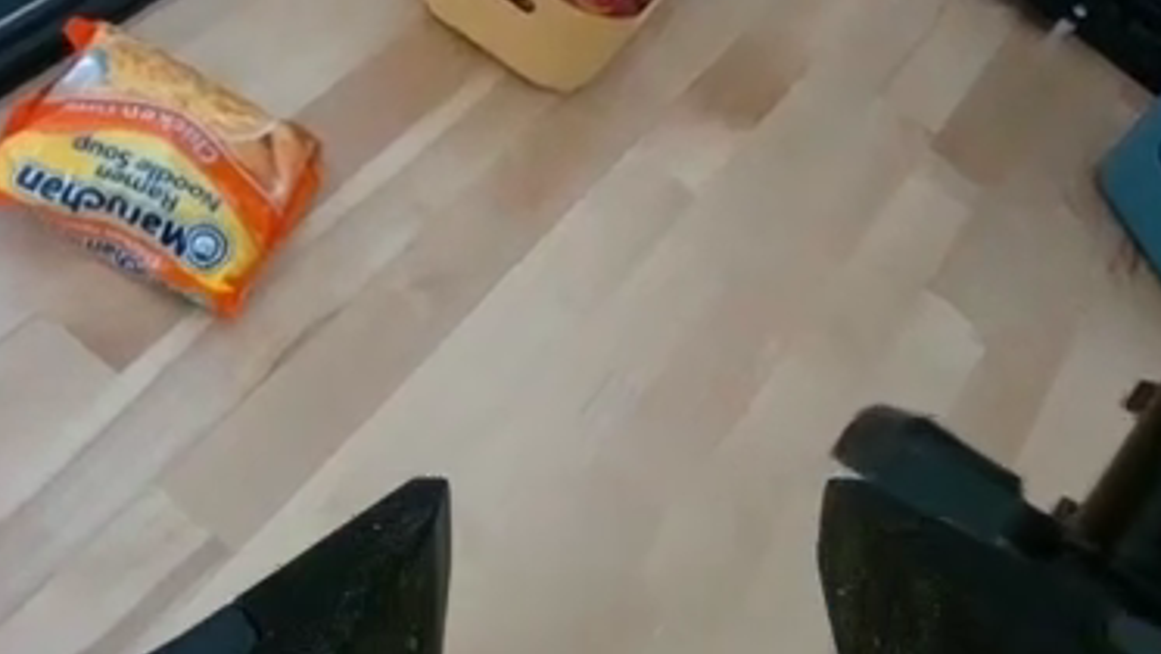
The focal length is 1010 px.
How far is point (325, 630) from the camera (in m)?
0.07
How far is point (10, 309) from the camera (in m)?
0.45
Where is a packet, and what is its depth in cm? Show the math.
Position in the image: (144, 160)
Edges: (24, 104), (280, 239)
Span in the image = √((280 − 24)² + (239 − 104)²) = 289 px
Actual span ≈ 12.6 cm
Depth = focal length × actual span / span in the image = 1010 × 12.6 / 289 = 44.0 cm
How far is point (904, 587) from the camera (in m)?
0.09
